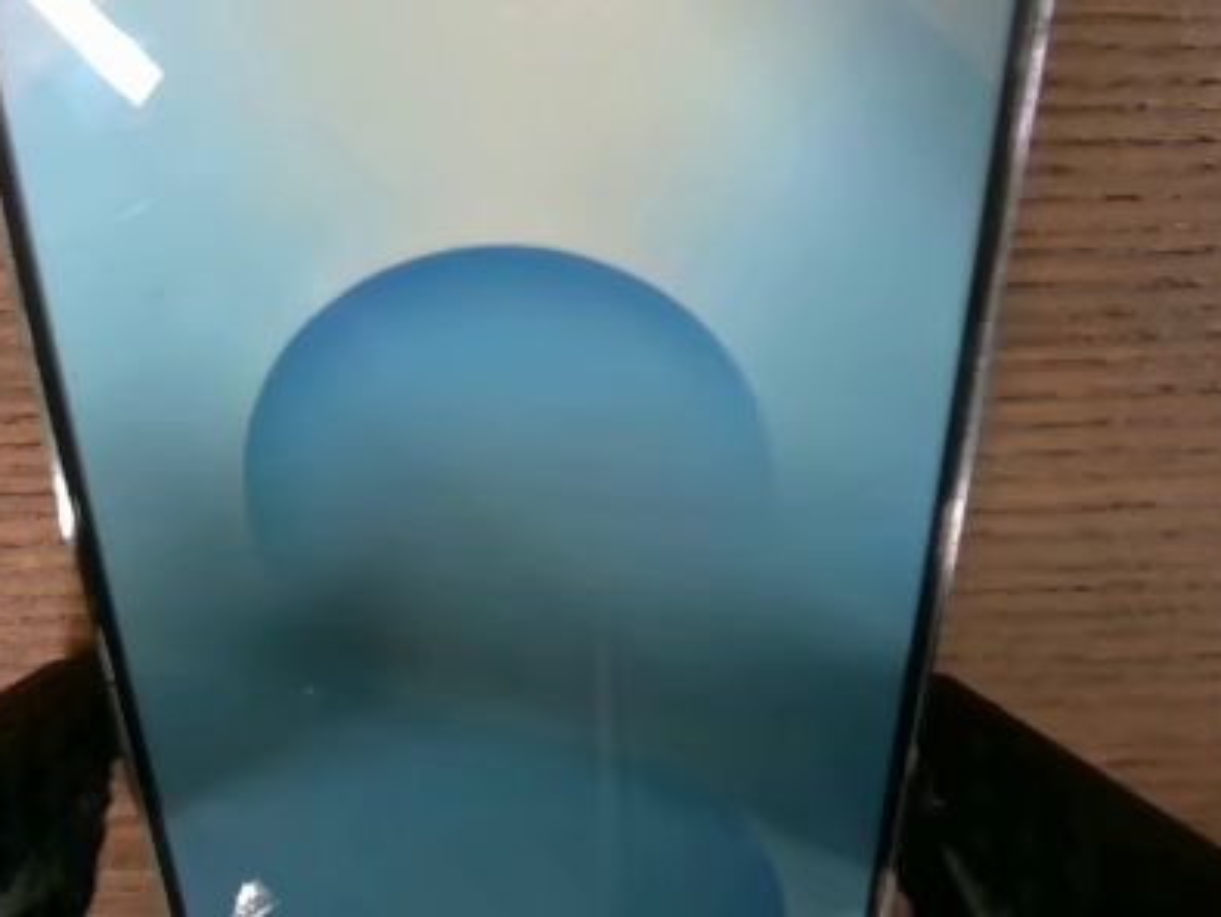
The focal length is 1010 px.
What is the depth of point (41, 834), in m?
0.084
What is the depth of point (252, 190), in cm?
6.9
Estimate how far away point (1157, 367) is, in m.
0.089
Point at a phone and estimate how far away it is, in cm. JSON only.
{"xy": [500, 125], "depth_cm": 6.7}
